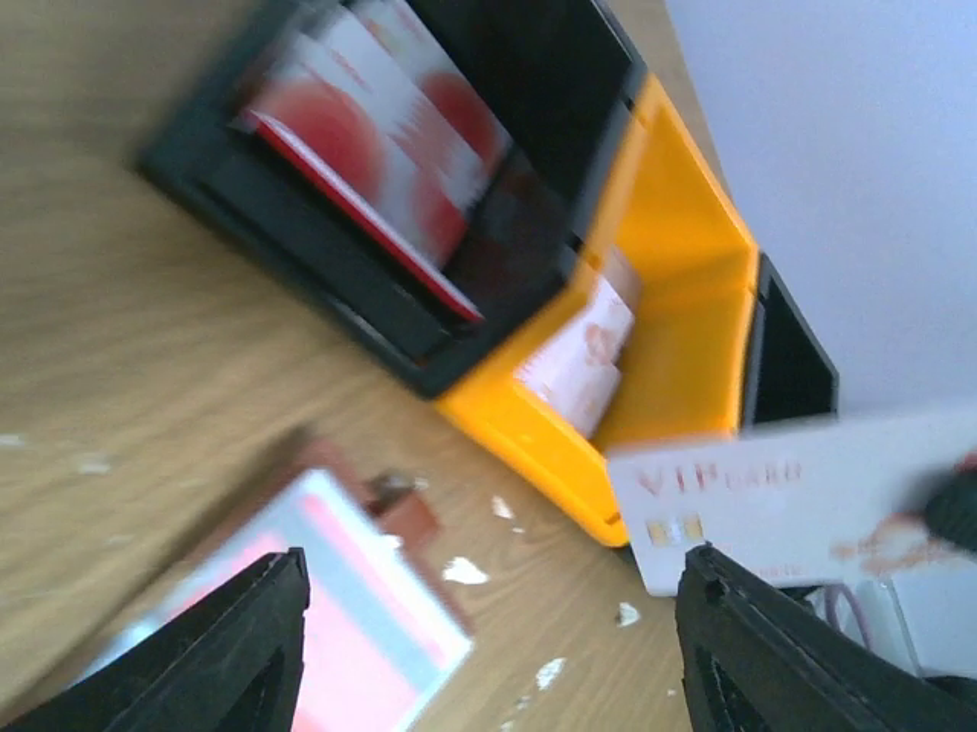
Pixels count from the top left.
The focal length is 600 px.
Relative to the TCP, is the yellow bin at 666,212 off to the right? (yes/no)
Yes.
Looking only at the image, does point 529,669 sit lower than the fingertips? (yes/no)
Yes.
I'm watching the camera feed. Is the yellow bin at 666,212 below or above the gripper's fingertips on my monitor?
The yellow bin at 666,212 appears above the gripper's fingertips in the image.
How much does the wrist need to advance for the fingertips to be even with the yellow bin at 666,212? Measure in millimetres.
251mm from the fingertips.
